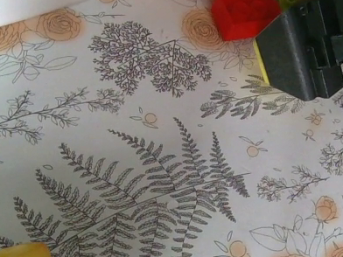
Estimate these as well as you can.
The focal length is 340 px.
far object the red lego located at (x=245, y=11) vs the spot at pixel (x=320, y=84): red lego located at (x=245, y=11)
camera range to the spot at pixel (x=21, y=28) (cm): 23.6
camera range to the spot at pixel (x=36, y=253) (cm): 9.3
